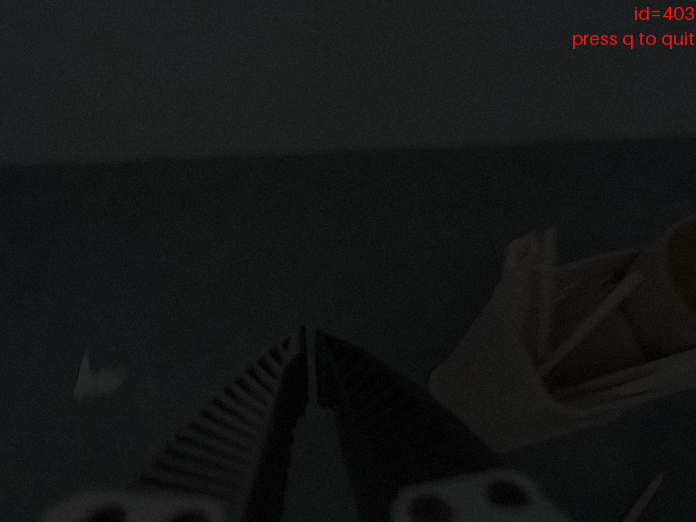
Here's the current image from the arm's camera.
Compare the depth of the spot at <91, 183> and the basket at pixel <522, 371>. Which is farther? The spot at <91, 183> is the more distant one.
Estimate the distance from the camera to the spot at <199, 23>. The depth is 37.9 cm.
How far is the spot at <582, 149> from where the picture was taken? Roughly 53.7 cm from the viewpoint.
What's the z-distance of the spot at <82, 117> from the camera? Somewhere near 44.0 cm.
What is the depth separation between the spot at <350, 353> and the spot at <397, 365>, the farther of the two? The spot at <397, 365> is farther by 27.6 cm.
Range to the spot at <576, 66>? Looks like 45.8 cm.
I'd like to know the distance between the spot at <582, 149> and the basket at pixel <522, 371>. Looks like 38.6 cm.
